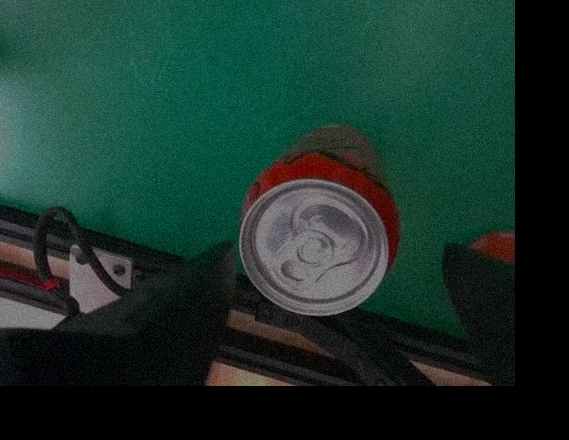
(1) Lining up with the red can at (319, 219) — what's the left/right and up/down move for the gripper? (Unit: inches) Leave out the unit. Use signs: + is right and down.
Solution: -0.3, -0.4
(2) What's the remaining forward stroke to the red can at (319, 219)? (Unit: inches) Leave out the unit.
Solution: 0.2
